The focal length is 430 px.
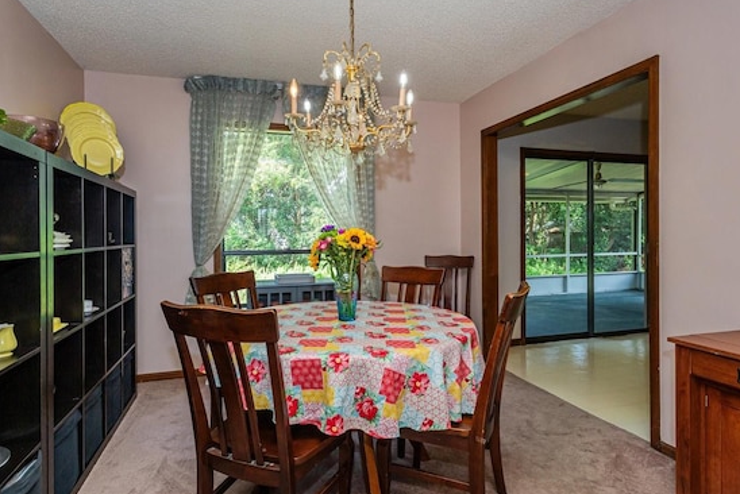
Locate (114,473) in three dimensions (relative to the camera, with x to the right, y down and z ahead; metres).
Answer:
(-1.32, 1.17, 2.19)

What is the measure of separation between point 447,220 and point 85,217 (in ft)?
10.5

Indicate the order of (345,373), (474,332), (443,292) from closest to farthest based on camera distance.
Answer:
(345,373), (474,332), (443,292)

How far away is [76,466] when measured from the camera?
2064 mm

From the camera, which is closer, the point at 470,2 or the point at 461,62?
the point at 470,2

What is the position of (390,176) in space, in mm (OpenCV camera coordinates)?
(207, -706, 4300)

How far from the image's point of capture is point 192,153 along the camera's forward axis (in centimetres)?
369

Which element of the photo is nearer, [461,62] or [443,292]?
[461,62]

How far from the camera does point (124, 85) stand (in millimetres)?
3604

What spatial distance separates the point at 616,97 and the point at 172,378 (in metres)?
4.83

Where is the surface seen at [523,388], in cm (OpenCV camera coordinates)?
(122, 113, 345)

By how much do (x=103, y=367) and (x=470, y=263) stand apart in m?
3.08

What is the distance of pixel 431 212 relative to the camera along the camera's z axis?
4.44 m

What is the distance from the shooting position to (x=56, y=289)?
214 cm

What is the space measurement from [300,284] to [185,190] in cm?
129

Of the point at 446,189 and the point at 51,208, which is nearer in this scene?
the point at 51,208

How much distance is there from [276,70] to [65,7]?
4.75 feet

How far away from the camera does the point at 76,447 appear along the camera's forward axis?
2072 millimetres

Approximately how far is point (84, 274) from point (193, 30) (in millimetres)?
1735

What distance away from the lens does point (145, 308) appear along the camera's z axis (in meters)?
3.65

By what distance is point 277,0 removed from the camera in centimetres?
253

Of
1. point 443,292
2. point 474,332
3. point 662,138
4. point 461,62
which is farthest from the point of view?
point 443,292

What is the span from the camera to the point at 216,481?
2135 millimetres
